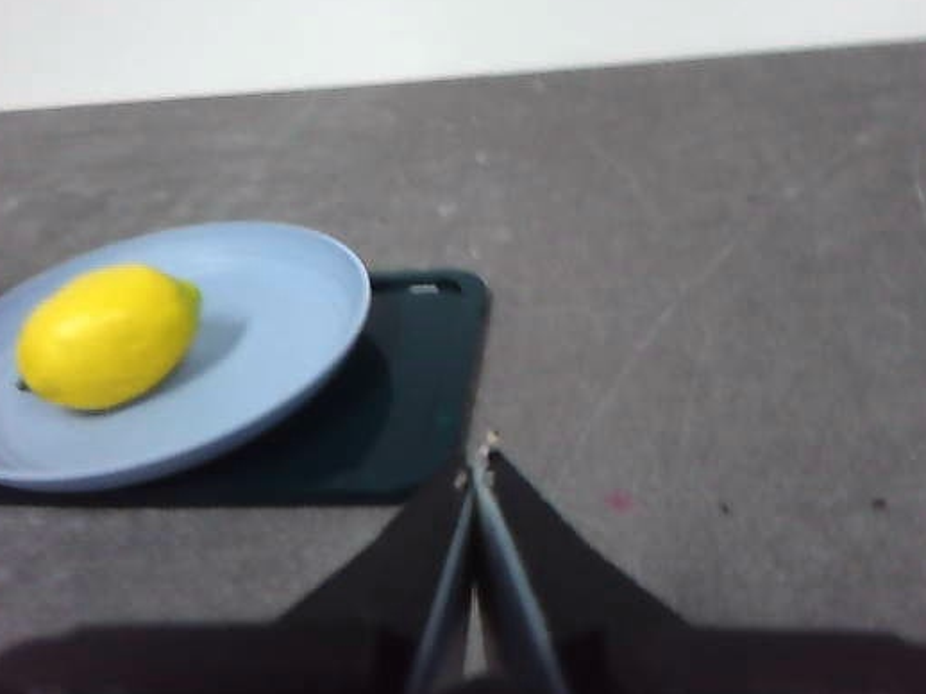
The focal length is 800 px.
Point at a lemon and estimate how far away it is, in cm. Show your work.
Position in the image: (108, 335)
Edge pixels: (107, 267), (107, 408)
Apparent span = 408 - 267 = 141 px
Actual span ≈ 6.2 cm
Depth = focal length * actual span / apparent span = 800 * 6.2 / 141 = 35.2 cm
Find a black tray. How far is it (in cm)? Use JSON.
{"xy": [408, 389], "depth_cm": 36.1}
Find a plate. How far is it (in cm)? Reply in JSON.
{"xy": [274, 308], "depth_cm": 41.0}
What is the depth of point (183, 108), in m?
0.751
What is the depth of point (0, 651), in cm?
27.2
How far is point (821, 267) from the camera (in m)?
0.415
